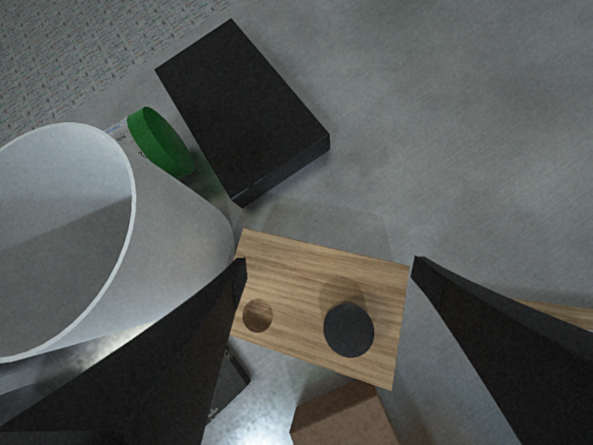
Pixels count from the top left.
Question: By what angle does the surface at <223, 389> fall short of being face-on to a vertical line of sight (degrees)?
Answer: About 0 deg

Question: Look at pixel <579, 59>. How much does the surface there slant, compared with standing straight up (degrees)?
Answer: About 90 deg

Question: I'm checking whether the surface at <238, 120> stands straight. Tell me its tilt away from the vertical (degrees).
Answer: About 90 deg

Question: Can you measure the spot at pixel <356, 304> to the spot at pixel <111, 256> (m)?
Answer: About 0.21 meters

